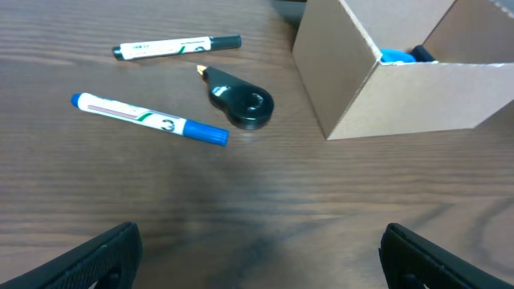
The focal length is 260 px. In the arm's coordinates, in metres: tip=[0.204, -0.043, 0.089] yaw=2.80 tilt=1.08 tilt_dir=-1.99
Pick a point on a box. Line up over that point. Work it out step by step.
Box: pixel (377, 99)
Where the gripper would land: (232, 280)
Error right in the picture ≈ 0.105 m
Error up in the picture ≈ 0.128 m
Picture right, in the arm's axes = (cos(yaw), sin(yaw)) = (cos(2.80), sin(2.80)) = (-0.942, 0.335)
Picture up, in the arm's axes = (-sin(yaw), cos(yaw)) = (-0.335, -0.942)
Move = error right · picture right + error up · picture up = 0.105 · (-0.942, 0.335) + 0.128 · (-0.335, -0.942) = (-0.142, -0.085) m
Goal = tip + move = (0.204, -0.043) + (-0.142, -0.085) = (0.062, -0.128) m
Distance to move = √((-0.142)² + (-0.085)²) = 0.165 m
Lined up before moving (within 0.02 m)? 0.165 ≥ 0.02, so no
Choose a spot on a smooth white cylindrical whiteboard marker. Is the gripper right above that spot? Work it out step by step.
Smooth white cylindrical whiteboard marker: pixel (143, 116)
Where the gripper would land: (232, 280)
Error right in the picture ≈ -0.087 m
Error up in the picture ≈ 0.122 m
Picture right, in the arm's axes = (cos(yaw), sin(yaw)) = (cos(2.80), sin(2.80)) = (-0.942, 0.335)
Picture up, in the arm's axes = (-sin(yaw), cos(yaw)) = (-0.335, -0.942)
Move = error right · picture right + error up · picture up = -0.087 · (-0.942, 0.335) + 0.122 · (-0.335, -0.942) = (0.041, -0.144) m
Goal = tip + move = (0.204, -0.043) + (0.041, -0.144) = (0.245, -0.187) m
Distance to move = √(0.041² + (-0.144)²) = 0.150 m
Lined up (within 0.02 m)? 0.150 ≥ 0.02, so no
